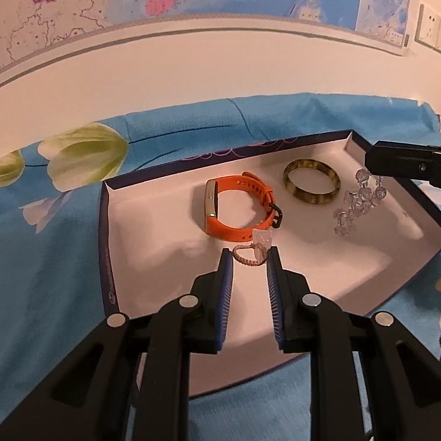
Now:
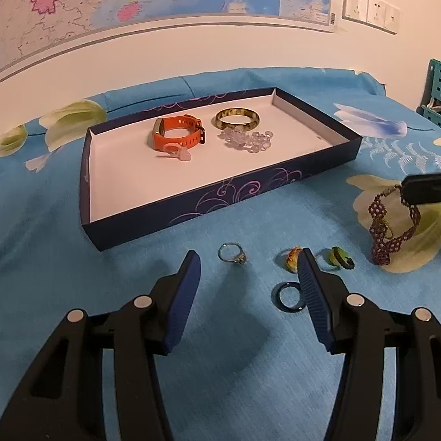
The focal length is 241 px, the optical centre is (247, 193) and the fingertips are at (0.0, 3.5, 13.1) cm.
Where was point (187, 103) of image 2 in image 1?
[245, 149]
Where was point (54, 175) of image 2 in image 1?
[63, 243]
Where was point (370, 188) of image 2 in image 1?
out of view
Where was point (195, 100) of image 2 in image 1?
[257, 146]
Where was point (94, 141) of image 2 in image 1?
[113, 199]
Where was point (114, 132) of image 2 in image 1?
[142, 187]
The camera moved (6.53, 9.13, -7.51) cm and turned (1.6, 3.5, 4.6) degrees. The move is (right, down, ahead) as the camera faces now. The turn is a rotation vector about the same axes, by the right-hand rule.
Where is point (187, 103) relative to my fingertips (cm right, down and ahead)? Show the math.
In image 1: (245, 149)
Lens distortion: too large to triangulate
Depth ≈ 31.7 cm
Right of the camera ≈ -8.6 cm
Down from the camera ≈ -12.8 cm
Offset = (right, down, depth) - fingertips = (-8.6, -12.8, 31.7) - (0.0, 3.5, 13.1) = (-8.6, -16.3, 18.6) cm
Between the fingers? no
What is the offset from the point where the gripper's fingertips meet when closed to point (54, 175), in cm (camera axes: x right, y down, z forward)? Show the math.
In image 1: (63, 243)
Lens distortion: too large to triangulate
Depth ≈ 22.6 cm
Right of the camera ≈ -23.9 cm
Down from the camera ≈ -2.2 cm
Offset = (right, down, depth) - fingertips = (-23.9, -2.2, 22.6) - (0.0, 3.5, 13.1) = (-23.9, -5.7, 9.5) cm
Between the fingers? no
